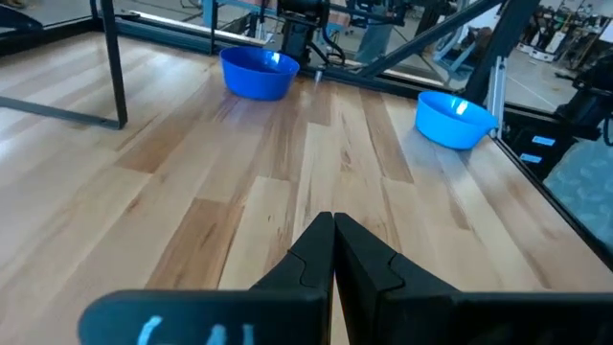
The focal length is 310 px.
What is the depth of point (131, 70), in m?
0.454
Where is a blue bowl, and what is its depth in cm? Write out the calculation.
Location: (261, 85)
Edge pixels: (223, 68), (293, 79)
Size in pixels = sqrt((293 - 223)^2 + (79 - 68)^2) = 71 px
True size ≈ 10.1 cm
Distance from the camera = focal length * true size / size in pixels = 310 * 10.1 / 71 = 44.1 cm
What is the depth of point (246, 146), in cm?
35.2
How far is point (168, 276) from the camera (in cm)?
20.3
